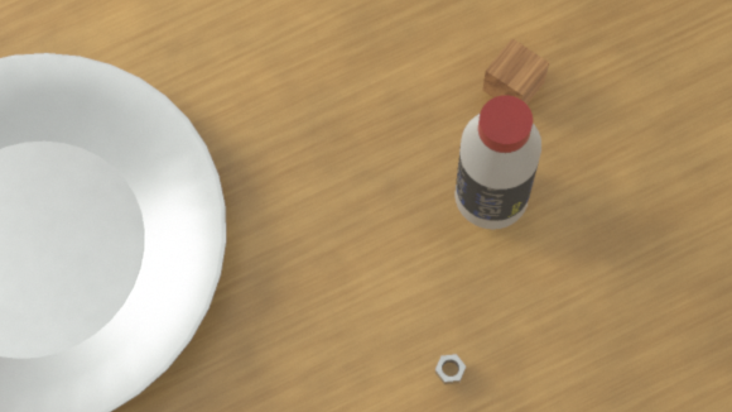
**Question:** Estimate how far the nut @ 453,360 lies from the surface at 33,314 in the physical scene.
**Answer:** Approximately 0.265 m.

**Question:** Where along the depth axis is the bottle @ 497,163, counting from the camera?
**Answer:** Approximately 0.777 m.

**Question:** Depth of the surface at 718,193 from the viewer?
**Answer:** Approximately 0.867 m.

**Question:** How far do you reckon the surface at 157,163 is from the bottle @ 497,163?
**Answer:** Approximately 0.230 m.

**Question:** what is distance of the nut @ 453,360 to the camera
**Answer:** Approximately 0.825 m.

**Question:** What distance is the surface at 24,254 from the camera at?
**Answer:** Approximately 0.857 m.

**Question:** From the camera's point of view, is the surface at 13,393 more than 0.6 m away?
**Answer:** Yes.

